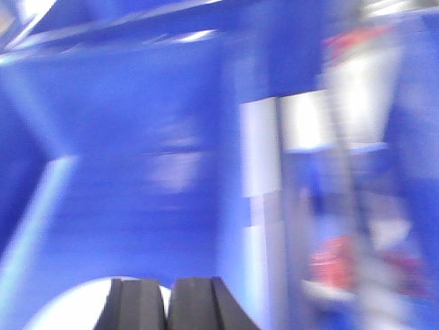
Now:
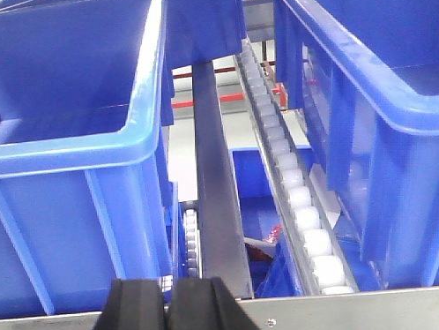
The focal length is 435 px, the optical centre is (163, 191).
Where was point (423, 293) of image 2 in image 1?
out of view
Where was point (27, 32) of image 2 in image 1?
[90, 75]
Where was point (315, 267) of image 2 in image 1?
out of view
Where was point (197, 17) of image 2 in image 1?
[283, 50]
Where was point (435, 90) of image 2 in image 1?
out of view
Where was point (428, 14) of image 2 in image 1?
out of view
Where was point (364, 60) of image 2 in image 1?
out of view
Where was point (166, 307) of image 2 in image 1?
on the gripper
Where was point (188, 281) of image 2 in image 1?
on the gripper
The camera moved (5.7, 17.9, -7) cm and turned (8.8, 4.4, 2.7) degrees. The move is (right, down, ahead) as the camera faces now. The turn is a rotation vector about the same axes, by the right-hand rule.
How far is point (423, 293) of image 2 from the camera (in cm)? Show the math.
Match in image 1: out of view, so can't triangulate
Estimated depth: about 32.4 cm
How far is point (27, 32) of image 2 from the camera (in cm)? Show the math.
Match in image 1: (90, 75)
Lens distortion: small
Corrected for the turn = (90, 75) rotated by (-8.8, -4.4, -2.7) degrees = (54, 147)
Parallax in y = 147 - 32 = 115 px
Pixels from centre = 147 - 191 = -44 px
Depth = (focal length * move down - pixels from centre * move ahead) / parallax = (435 * 17.9 - (-44) * (-7)) / 115 = (7786.5 - 308) / 115 = 7478.5 / 115 = 65.0 cm
